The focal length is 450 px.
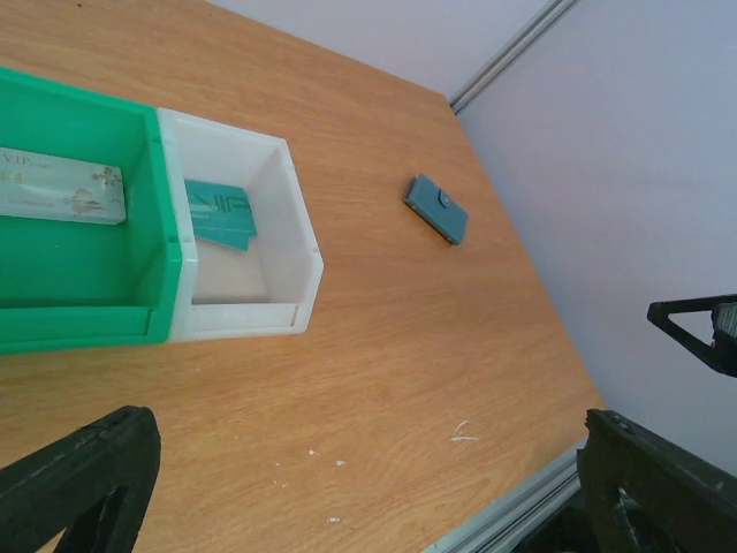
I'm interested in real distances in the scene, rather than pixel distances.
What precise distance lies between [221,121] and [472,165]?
52.1 centimetres

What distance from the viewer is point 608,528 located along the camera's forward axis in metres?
0.08

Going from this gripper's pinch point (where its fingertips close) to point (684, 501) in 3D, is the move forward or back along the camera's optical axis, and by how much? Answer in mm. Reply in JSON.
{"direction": "back", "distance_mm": 32}

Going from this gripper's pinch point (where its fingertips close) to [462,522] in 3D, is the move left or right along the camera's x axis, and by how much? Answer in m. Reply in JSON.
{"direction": "right", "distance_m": 0.097}

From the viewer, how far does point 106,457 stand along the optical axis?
3.02 inches

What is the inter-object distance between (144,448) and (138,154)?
0.31m

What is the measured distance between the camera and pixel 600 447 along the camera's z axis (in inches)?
3.34

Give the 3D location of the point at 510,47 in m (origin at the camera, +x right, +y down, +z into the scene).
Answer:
(0.287, -0.443, 0.879)

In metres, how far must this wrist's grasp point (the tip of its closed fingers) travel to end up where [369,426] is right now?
0.35

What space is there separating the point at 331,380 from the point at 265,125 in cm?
32.1

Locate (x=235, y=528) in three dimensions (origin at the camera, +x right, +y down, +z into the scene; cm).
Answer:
(-9.2, 18.2, 31.9)

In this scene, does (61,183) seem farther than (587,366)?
No

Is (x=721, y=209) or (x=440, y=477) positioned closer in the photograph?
(x=440, y=477)

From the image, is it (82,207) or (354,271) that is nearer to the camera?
(82,207)

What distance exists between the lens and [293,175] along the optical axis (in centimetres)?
41.7

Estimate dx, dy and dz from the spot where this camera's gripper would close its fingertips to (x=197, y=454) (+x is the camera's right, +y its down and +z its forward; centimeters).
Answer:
(-12.3, 9.8, 23.1)

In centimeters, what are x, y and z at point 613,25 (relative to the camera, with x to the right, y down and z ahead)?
(42.1, -41.9, 75.7)

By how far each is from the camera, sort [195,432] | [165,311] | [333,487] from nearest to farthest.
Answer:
[165,311]
[195,432]
[333,487]

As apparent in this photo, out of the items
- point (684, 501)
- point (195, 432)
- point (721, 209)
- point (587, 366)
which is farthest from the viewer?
point (587, 366)

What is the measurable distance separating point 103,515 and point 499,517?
1.650 feet

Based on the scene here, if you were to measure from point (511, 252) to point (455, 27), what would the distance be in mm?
419

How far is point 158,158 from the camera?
33.1 cm

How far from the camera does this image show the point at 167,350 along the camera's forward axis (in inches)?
13.73

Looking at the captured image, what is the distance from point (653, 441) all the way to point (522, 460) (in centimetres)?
53.2

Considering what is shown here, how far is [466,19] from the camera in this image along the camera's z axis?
2.607 ft

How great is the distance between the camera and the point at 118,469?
3.16 inches

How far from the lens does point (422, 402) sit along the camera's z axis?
489mm
